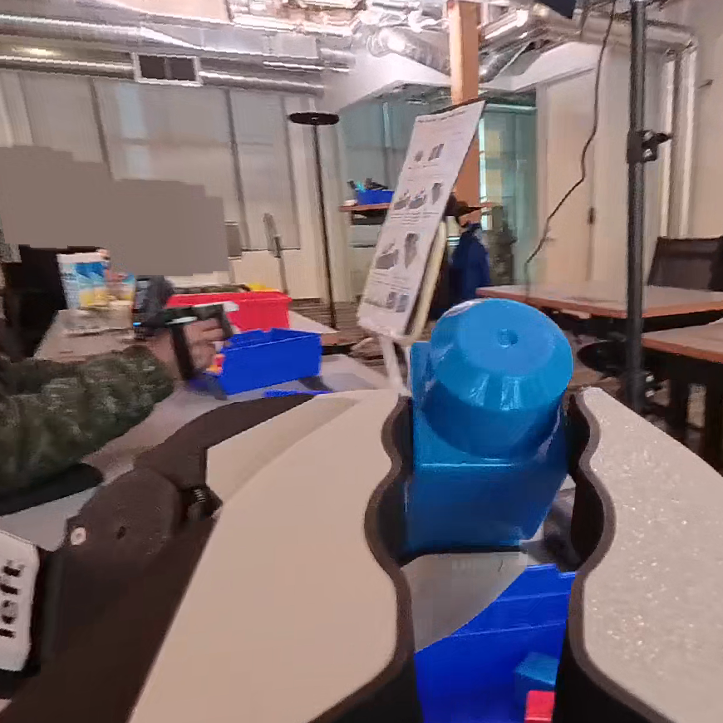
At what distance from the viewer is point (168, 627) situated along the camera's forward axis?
79 mm

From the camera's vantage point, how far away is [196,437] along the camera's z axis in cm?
22.6

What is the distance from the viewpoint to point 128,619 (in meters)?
0.081

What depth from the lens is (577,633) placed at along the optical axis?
0.228 ft

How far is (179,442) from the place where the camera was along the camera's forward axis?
0.230 metres

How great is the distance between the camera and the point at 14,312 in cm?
325.6

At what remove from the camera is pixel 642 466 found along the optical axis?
96mm
